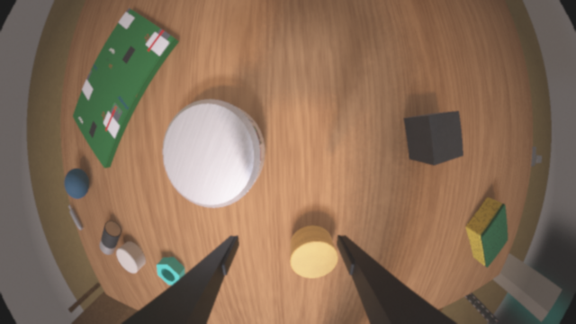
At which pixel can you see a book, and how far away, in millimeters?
(120, 82), 150 millimeters

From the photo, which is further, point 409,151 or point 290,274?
point 290,274

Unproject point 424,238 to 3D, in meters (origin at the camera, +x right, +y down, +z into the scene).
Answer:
(0.164, 0.092, 0.184)

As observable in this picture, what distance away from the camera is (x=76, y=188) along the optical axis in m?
0.147

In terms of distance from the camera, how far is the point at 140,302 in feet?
0.687

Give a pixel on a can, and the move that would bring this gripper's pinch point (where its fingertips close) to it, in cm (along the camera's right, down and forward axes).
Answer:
(212, 153), offset (-5.5, -4.9, 3.7)

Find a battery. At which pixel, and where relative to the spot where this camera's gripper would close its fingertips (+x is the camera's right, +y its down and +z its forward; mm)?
[110,237], offset (-226, 53, 64)

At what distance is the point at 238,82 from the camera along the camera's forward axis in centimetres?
16.3

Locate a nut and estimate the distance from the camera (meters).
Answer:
(171, 265), 0.176 meters

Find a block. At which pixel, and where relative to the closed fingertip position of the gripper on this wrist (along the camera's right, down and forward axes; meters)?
[434, 137], offset (0.118, -0.063, 0.027)

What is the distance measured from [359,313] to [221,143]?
10.76 inches

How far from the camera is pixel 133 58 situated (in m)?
0.147

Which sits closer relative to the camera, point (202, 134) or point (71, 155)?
point (202, 134)

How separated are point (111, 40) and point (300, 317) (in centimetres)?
43.6

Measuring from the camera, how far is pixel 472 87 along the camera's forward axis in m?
0.157

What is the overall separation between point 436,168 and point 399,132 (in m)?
0.065

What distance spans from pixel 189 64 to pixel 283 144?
0.406ft

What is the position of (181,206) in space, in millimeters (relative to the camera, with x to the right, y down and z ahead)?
(-111, 46, 180)

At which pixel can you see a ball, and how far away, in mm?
(76, 183), 148 mm

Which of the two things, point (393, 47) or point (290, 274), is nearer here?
point (393, 47)

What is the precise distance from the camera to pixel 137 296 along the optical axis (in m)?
0.207

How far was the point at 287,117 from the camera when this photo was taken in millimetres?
167

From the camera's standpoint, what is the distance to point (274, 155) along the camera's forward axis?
172mm
